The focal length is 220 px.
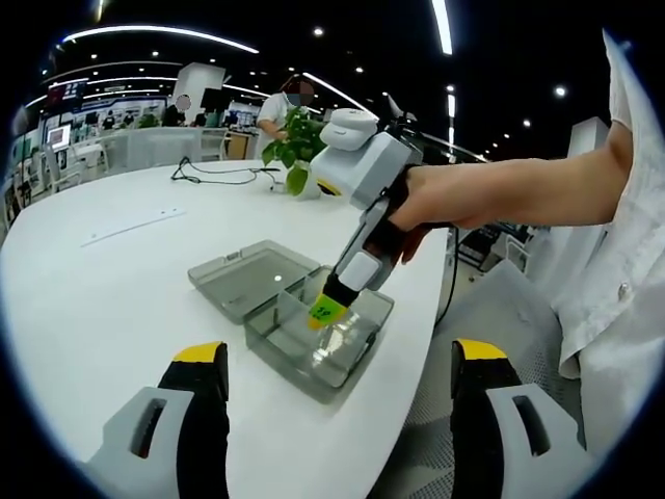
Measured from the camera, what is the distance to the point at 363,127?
0.487ft

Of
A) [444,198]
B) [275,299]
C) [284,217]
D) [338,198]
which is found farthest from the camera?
[338,198]

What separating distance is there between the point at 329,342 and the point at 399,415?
4.88 inches

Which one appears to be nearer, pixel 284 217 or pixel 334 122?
pixel 334 122

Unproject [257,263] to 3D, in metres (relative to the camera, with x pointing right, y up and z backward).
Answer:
(-0.122, -0.022, -0.317)

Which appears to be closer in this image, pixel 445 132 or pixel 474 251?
pixel 474 251

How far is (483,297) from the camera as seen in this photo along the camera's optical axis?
0.28 m

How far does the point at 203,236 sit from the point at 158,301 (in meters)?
0.19

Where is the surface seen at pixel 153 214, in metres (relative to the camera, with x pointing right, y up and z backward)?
(-0.436, 0.081, -0.379)

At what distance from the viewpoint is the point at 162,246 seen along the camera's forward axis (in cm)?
30.3

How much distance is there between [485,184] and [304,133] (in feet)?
2.09

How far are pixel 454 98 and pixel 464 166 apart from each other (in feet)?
15.89

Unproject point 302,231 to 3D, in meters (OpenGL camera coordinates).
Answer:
(-0.080, 0.041, -0.508)

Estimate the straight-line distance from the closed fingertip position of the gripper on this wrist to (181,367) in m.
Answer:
0.09

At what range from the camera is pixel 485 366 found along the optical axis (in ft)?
0.23

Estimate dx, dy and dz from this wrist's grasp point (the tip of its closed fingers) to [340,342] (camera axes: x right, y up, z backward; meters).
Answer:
(0.000, -0.059, -0.142)

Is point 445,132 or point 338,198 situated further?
point 445,132

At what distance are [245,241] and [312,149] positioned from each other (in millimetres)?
391

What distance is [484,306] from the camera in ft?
0.89

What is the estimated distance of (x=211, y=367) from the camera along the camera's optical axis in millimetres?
69

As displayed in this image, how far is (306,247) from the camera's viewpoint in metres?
0.44

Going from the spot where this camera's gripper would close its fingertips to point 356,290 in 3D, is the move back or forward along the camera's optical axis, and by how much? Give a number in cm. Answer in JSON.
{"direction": "forward", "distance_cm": 5.5}

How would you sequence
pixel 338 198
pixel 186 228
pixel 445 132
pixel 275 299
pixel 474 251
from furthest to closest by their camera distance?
pixel 445 132
pixel 474 251
pixel 338 198
pixel 186 228
pixel 275 299

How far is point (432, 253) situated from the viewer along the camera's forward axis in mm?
618

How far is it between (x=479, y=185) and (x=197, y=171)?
1001 mm

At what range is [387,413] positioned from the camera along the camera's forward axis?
7.07 inches

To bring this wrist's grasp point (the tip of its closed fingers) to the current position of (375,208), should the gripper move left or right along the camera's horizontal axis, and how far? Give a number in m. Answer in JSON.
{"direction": "right", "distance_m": 0.025}
